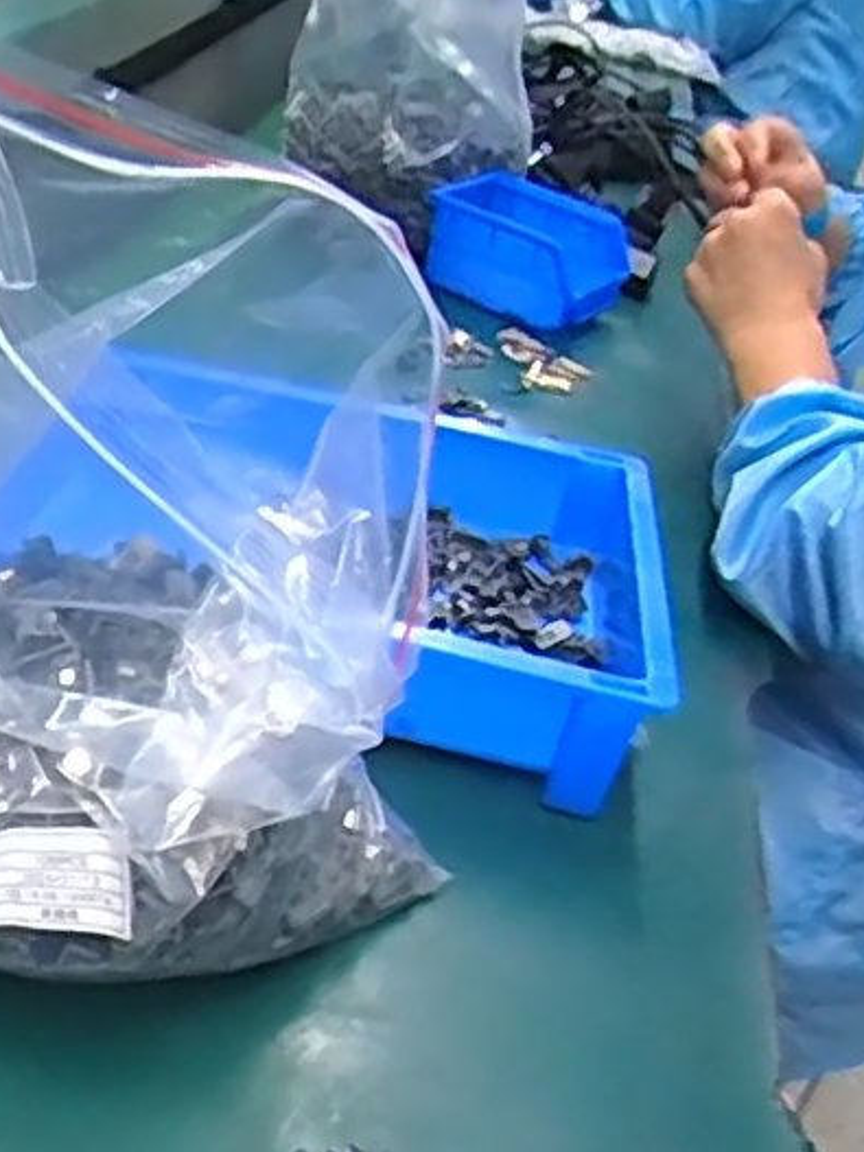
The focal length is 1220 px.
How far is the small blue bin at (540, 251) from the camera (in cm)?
95.5
